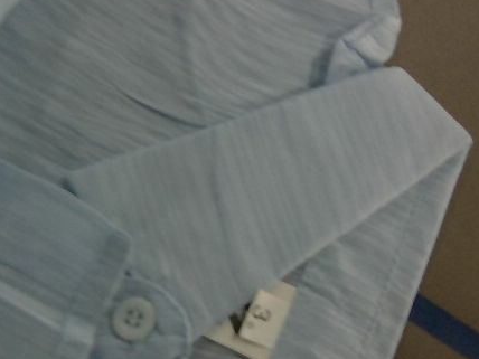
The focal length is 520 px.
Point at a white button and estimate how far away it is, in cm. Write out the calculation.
Pixel: (133, 317)
Endpoints: (133, 296), (133, 340)
Size in the image = 340 − 296 = 44 px
Real size ≈ 1.2 cm
Distance = focal length × real size / size in the image = 520 × 1.2 / 44 = 14.2 cm
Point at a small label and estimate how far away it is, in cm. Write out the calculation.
Pixel: (251, 334)
Endpoints: (235, 351), (263, 291)
Size in the image = √((263 − 235)² + (351 − 291)²) = 66 px
Real size ≈ 2.0 cm
Distance = focal length × real size / size in the image = 520 × 2.0 / 66 = 15.8 cm
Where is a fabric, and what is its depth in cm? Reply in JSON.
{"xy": [99, 111], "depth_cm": 15.4}
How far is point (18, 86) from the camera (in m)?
0.15
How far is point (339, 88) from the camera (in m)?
0.17
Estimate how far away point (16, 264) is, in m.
0.14
